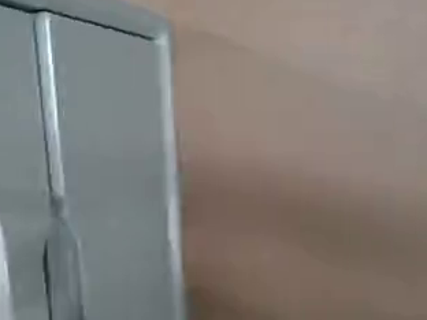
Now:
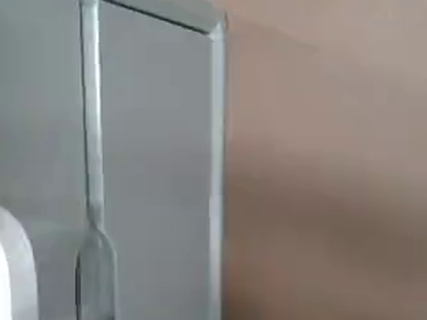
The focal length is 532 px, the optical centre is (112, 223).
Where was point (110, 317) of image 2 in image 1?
[78, 299]
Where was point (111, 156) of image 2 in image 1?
[70, 153]
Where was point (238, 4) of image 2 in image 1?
[181, 14]
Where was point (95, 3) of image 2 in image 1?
[46, 16]
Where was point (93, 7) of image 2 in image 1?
[45, 20]
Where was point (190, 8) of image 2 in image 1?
[136, 19]
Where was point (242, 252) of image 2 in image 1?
[200, 240]
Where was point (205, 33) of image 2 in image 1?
[152, 39]
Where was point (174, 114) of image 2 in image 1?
[127, 114]
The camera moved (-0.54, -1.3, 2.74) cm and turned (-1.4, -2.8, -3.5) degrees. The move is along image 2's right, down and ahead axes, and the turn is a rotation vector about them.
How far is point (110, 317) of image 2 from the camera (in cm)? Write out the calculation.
Match in image 1: (78, 299)
Lens distortion: small
With the camera's turn undone = (78, 299) rotated by (1.4, 2.8, 3.5) degrees = (100, 284)
Disparity in y = 284 - 317 = -33 px
Pixels from centre = 284 - 223 = 61 px
Depth = (focal length · move down - pixels from centre · move ahead) / disparity = (532 · (-1.3) - 61 · 2.74) / (-33) = (-691.6 - 167.14) / (-33) = -858.74 / (-33) = 26.0 cm
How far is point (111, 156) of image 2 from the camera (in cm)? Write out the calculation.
Match in image 1: (70, 153)
Lens distortion: small
With the camera's turn undone = (70, 153) rotated by (1.4, 2.8, 3.5) degrees = (101, 138)
Disparity in y = 138 - 156 = -18 px
Pixels from centre = 138 - 223 = -85 px
Depth = (focal length · move down - pixels from centre · move ahead) / disparity = (532 · (-1.3) - (-85) · 2.74) / (-18) = (-691.6 - (-232.9)) / (-18) = -458.7 / (-18) = 25.5 cm
